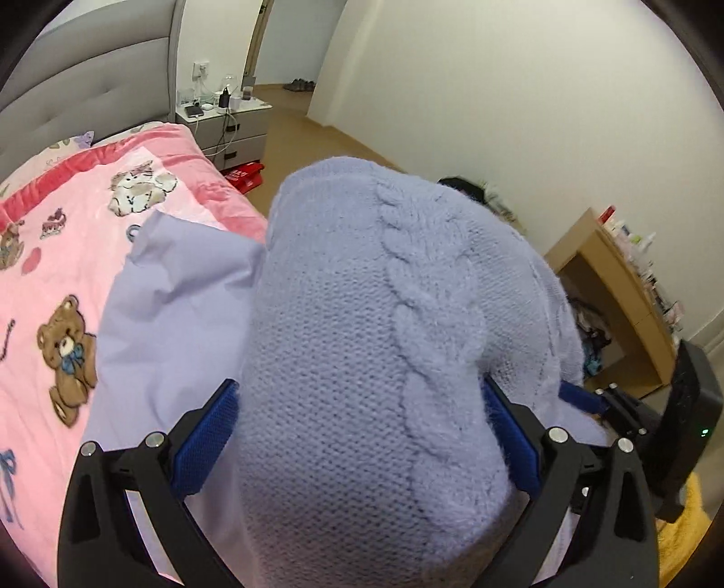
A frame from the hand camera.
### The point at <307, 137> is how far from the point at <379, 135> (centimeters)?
Straight line: 53.6 centimeters.

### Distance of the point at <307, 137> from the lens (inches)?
Roughly 71.0 inches from the viewpoint.

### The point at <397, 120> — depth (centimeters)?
165.4 centimeters from the camera.

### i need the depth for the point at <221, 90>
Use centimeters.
Depth: 105.3 centimeters.

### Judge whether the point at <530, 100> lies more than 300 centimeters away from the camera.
no

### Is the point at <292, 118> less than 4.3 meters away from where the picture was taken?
yes

